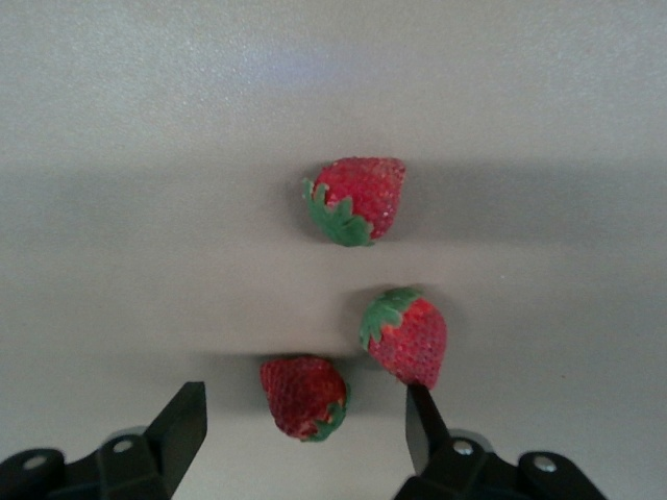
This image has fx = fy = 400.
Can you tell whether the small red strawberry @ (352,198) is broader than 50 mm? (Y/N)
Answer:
N
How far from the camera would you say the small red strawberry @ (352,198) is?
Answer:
12.8 cm
